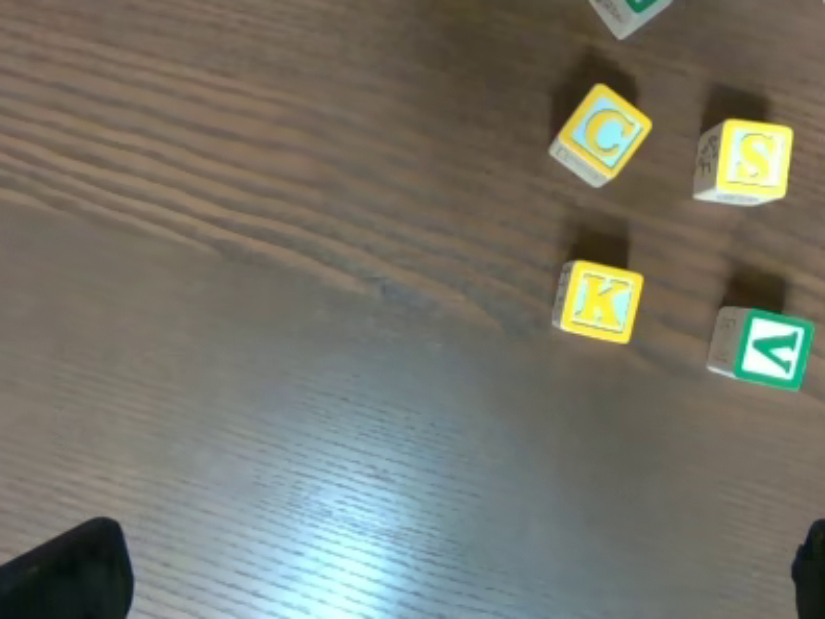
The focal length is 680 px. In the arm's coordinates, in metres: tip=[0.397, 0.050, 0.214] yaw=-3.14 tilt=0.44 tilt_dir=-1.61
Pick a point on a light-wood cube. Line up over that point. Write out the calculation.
Light-wood cube: at (740, 174)
Going straight down, the gripper lands at: (446, 383)
Error right in the image ≈ 0.122 m
Error up in the image ≈ 0.093 m
Image right, in the arm's axes = (cos(yaw), sin(yaw)) = (cos(-3.14), sin(-3.14)) = (-1.000, -0.002)
Image up, in the arm's axes = (-sin(yaw), cos(yaw)) = (0.002, -1.000)
Move = error right * image right + error up * image up = 0.122 * (-1.000, -0.002) + 0.093 * (0.002, -1.000) = (-0.122, -0.093) m
Goal = tip + move = (0.397, 0.050) + (-0.122, -0.093) = (0.275, -0.043) m
Distance to move = sqrt((-0.122)^2 + (-0.093)^2) = 0.153 m
Lined up before moving (within 0.02 m)? 0.153 >= 0.02, so no
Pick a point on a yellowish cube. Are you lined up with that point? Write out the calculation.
Yellowish cube: at (598, 296)
Going straight down, the gripper lands at: (446, 383)
Error right in the image ≈ 0.063 m
Error up in the image ≈ 0.040 m
Image right, in the arm's axes = (cos(yaw), sin(yaw)) = (cos(-3.14), sin(-3.14)) = (-1.000, -0.002)
Image up, in the arm's axes = (-sin(yaw), cos(yaw)) = (0.002, -1.000)
Move = error right * image right + error up * image up = 0.063 * (-1.000, -0.002) + 0.040 * (0.002, -1.000) = (-0.063, -0.040) m
Goal = tip + move = (0.397, 0.050) + (-0.063, -0.040) = (0.334, 0.010) m
Distance to move = sqrt((-0.063)^2 + (-0.040)^2) = 0.075 m
Lined up (within 0.02 m)? 0.075 >= 0.02, so no
